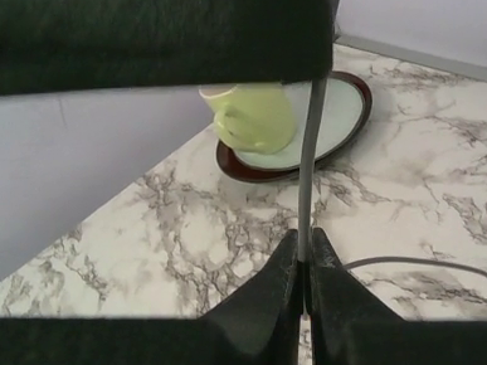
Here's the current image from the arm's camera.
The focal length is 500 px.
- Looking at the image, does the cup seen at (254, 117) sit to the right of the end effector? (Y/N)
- N
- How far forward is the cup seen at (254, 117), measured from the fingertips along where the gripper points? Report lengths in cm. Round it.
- 31 centimetres
